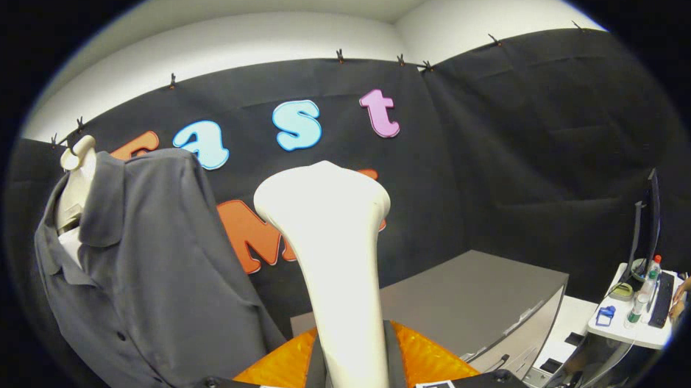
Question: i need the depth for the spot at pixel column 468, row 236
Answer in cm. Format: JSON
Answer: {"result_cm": 134.2}

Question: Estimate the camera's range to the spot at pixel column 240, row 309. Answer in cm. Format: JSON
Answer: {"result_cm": 24.5}

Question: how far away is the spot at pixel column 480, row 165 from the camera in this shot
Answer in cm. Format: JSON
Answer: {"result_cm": 123.4}

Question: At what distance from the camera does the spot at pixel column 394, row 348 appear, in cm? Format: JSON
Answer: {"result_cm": 9.1}

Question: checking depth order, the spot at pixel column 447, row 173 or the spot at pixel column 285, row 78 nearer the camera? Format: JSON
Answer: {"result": "spot at pixel column 285, row 78"}

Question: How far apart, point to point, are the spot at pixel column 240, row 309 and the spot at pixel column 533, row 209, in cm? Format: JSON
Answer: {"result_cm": 132.4}

